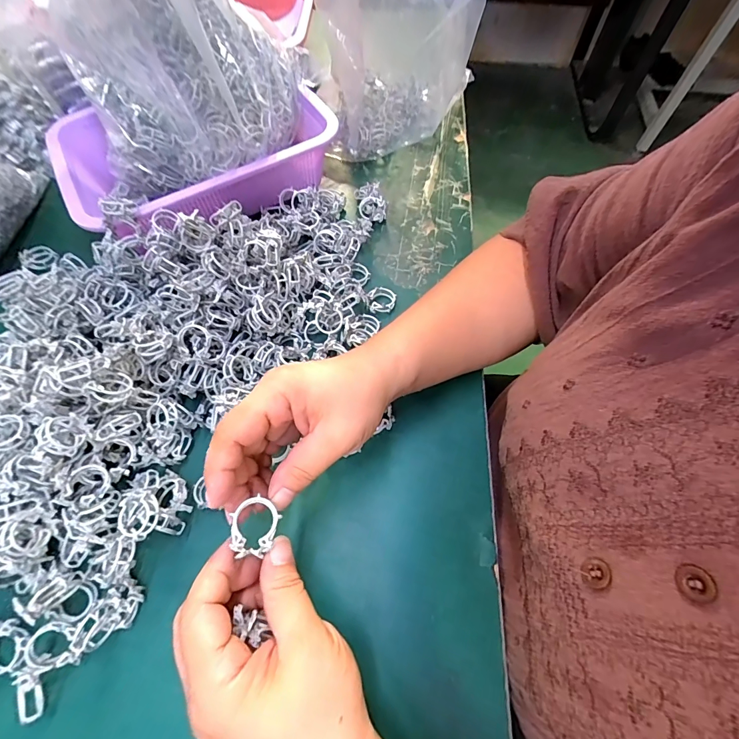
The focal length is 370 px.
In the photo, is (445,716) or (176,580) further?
(176,580)

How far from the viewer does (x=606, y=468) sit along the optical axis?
176 millimetres

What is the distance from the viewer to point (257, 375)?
313 mm

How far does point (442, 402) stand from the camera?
315 mm

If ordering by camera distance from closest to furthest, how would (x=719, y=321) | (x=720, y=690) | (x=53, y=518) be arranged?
1. (x=720, y=690)
2. (x=719, y=321)
3. (x=53, y=518)

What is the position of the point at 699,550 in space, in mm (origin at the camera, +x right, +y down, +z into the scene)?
(127, 70, 144)

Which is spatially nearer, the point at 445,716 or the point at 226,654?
the point at 226,654

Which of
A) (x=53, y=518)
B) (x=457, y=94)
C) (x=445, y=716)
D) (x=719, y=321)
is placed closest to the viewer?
(x=719, y=321)

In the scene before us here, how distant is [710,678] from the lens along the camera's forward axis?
13.0 cm

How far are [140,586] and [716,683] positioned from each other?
310 mm

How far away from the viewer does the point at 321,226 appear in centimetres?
37.5

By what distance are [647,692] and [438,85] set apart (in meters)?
0.64

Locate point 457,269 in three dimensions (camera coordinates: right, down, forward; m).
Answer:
(0.073, -0.083, 0.309)

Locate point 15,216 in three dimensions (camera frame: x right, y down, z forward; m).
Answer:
(-0.378, -0.164, 0.397)

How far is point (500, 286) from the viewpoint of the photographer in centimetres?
28.9

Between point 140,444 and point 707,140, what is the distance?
1.278ft

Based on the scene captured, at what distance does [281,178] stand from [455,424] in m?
0.31

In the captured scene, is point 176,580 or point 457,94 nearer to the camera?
point 176,580

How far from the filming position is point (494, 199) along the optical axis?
1553 mm

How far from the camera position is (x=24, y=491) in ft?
0.81

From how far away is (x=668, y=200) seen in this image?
0.632ft

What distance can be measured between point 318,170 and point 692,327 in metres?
0.37

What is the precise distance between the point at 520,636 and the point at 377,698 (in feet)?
0.31
